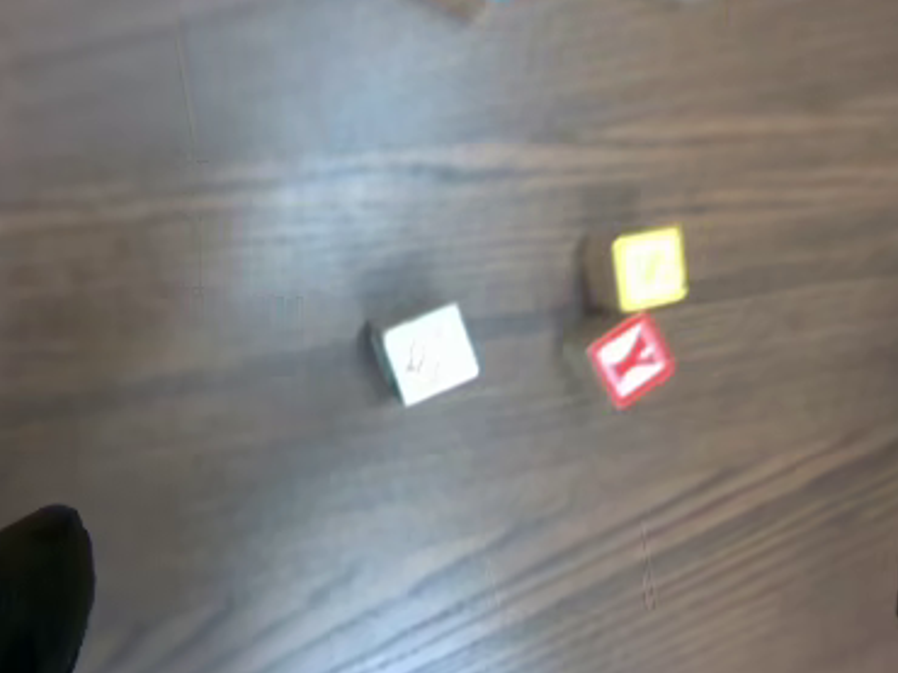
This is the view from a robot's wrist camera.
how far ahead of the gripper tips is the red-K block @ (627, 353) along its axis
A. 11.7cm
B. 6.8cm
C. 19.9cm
C.
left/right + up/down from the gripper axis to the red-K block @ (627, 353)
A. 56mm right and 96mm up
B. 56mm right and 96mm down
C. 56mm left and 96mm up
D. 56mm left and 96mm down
B.
